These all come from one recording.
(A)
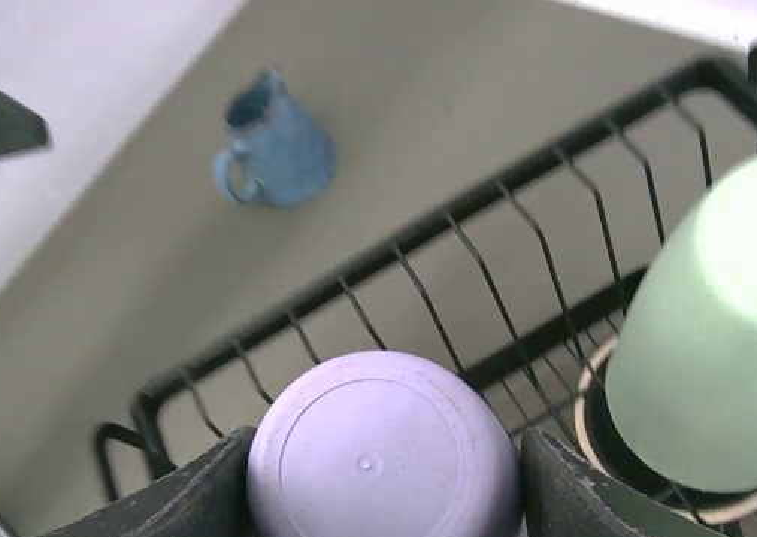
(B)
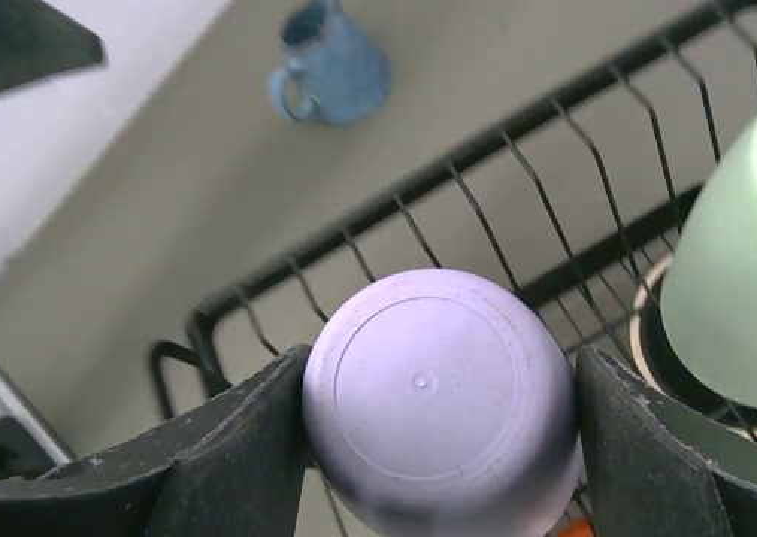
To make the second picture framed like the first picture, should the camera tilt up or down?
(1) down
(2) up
2
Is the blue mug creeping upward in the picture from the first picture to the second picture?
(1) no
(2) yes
2
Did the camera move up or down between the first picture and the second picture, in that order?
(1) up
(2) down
2
